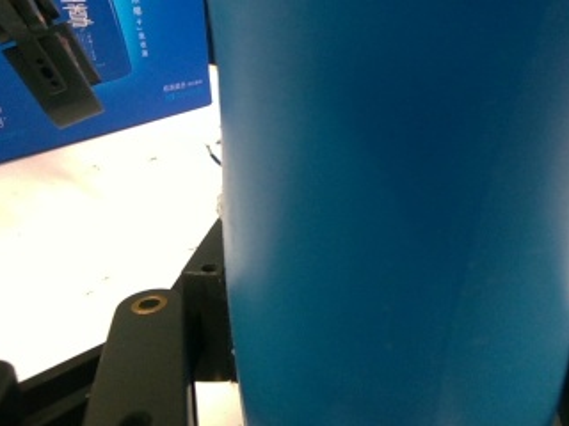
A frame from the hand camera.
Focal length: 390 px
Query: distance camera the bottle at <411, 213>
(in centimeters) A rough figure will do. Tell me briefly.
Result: The z-distance from the camera to the bottle at <411, 213> is 4 centimeters.
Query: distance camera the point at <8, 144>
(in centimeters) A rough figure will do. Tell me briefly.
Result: The z-distance from the camera to the point at <8, 144> is 31 centimeters.
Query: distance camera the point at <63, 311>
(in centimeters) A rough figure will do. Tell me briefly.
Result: The z-distance from the camera to the point at <63, 311> is 18 centimeters.
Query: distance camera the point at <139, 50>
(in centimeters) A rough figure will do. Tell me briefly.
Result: The z-distance from the camera to the point at <139, 50> is 36 centimeters.
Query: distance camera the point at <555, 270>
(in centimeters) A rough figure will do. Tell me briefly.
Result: The z-distance from the camera to the point at <555, 270> is 5 centimeters.
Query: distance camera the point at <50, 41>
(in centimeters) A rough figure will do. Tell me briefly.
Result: The z-distance from the camera to the point at <50, 41> is 18 centimeters.
